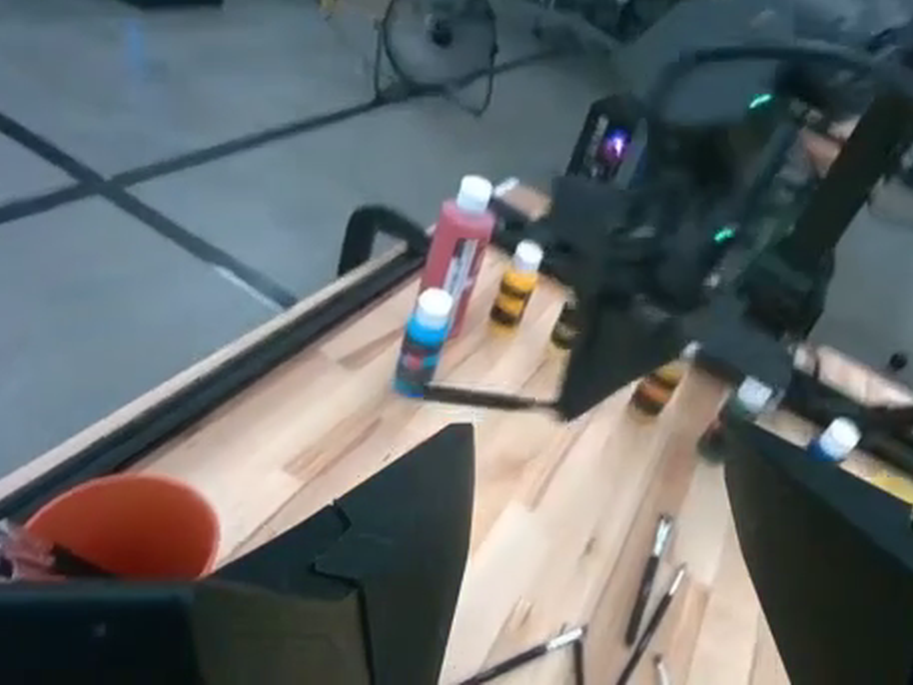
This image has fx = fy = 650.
Determine if the blue bottle seen at x=428, y=340 is positioned left of the end effector.
Yes
What distance along the pointing axis separates the jaws from the blue bottle seen at x=428, y=340 in cm? Reply in plain English.
Something like 40.6 cm.
